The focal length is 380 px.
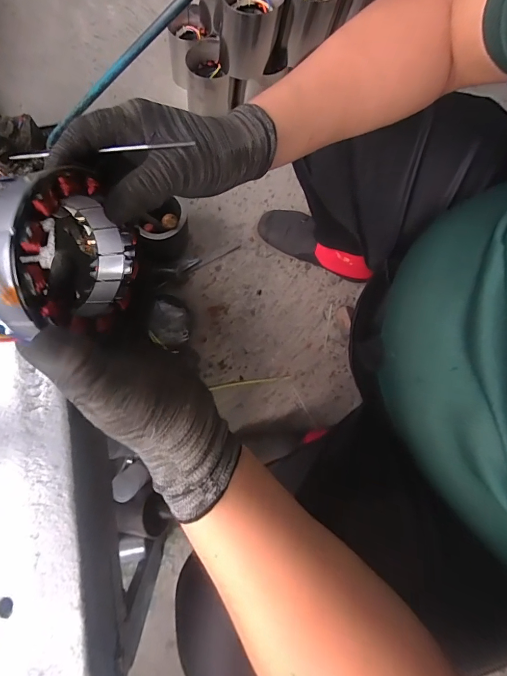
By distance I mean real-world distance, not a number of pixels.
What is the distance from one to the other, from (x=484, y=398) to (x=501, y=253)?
0.357 ft

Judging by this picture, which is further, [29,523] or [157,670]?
[157,670]

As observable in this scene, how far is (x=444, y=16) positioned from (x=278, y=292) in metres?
0.60

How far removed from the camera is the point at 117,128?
0.23 meters

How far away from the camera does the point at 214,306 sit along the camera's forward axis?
32.84 inches

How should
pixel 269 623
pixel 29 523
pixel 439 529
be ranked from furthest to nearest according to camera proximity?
pixel 439 529
pixel 29 523
pixel 269 623

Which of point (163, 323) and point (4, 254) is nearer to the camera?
point (4, 254)

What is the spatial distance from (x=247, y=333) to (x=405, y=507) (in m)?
0.47

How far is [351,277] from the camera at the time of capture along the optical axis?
0.83 metres

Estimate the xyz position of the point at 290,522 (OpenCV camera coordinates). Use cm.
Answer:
(1.7, 11.0, 30.0)

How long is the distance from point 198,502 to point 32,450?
19.8 centimetres

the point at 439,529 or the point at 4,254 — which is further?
the point at 439,529

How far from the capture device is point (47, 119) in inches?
34.63

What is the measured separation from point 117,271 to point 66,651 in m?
0.31

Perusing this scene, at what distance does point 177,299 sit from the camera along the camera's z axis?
0.80 meters

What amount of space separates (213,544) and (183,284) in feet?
2.06

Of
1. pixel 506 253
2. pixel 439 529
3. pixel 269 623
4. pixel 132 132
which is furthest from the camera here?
pixel 439 529

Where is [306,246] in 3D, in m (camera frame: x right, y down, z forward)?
(0.102, -0.214, 0.812)

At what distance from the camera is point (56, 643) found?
0.36 meters

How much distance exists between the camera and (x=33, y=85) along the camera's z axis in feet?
2.67

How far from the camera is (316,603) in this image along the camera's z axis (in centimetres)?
28.0

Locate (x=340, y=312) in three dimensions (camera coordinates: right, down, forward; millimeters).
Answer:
(169, -81, 858)

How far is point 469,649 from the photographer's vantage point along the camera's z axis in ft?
1.36
